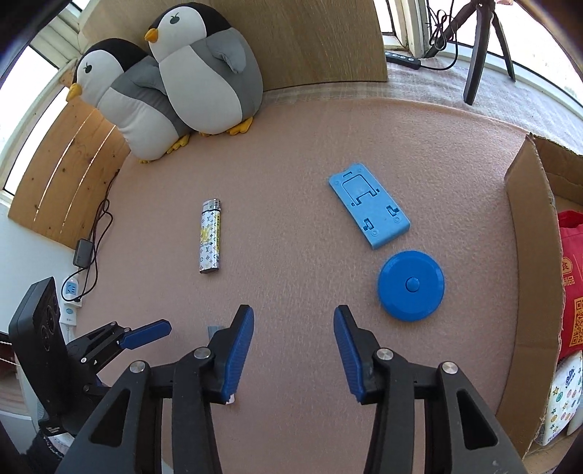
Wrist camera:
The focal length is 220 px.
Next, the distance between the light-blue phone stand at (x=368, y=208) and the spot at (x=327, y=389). Roughly 14.4 cm.
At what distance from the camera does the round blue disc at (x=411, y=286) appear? Roughly 13.6 cm.
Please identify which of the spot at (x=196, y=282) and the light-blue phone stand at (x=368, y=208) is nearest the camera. The light-blue phone stand at (x=368, y=208).
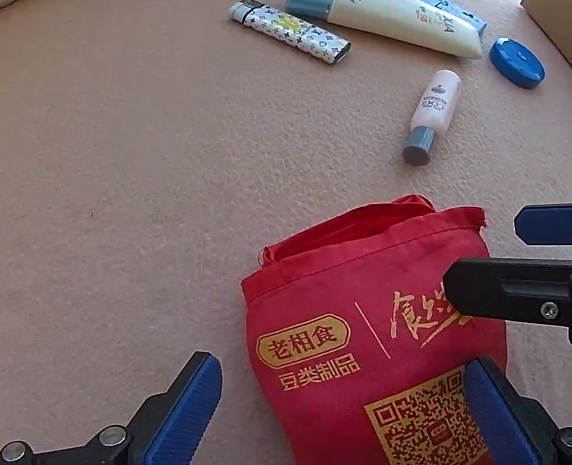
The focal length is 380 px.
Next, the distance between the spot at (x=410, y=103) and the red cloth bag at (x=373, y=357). Roughly 16.3 cm.
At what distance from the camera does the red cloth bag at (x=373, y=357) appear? Roughly 11.0 cm.
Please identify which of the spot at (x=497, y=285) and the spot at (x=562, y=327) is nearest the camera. The spot at (x=497, y=285).
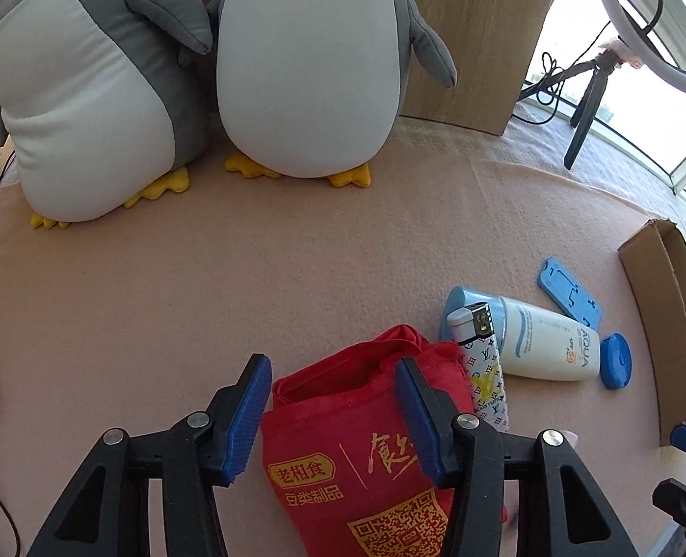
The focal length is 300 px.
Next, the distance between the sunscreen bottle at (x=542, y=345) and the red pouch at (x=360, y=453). Roughly 12.5 cm.
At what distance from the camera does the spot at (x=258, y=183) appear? Roughly 20.0 cm.
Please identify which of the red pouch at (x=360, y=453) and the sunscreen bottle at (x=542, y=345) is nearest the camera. The red pouch.
